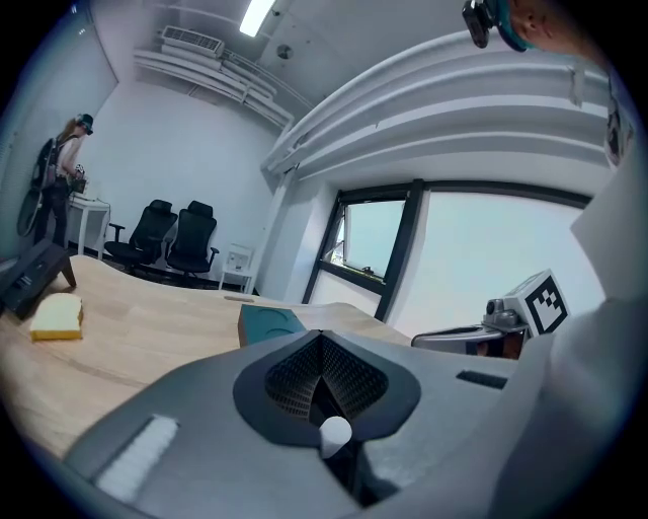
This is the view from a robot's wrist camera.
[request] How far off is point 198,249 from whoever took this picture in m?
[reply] It's about 1.73 m away.
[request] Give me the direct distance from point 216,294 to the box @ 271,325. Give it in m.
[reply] They're about 0.33 m apart.
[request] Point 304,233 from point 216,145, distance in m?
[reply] About 1.92 m apart.
